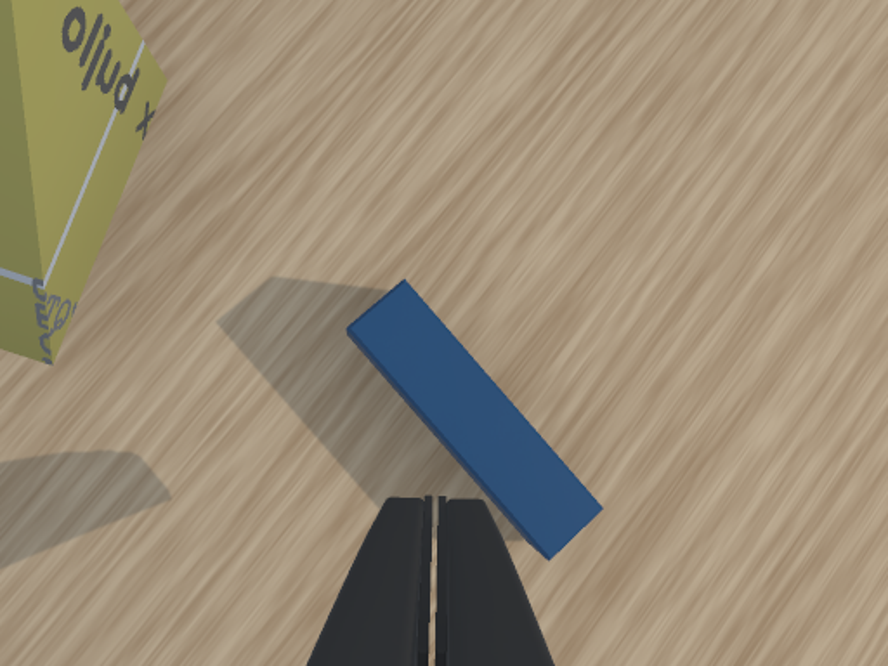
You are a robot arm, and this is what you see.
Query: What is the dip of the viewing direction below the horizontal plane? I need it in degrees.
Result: 81°
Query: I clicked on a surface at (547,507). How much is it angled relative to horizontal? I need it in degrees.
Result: 0°
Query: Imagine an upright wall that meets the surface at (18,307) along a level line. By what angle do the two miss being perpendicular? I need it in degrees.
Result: 48°
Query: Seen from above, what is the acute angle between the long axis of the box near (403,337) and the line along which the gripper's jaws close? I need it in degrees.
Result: 47°
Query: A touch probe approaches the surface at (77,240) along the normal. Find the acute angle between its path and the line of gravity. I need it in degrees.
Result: 90°
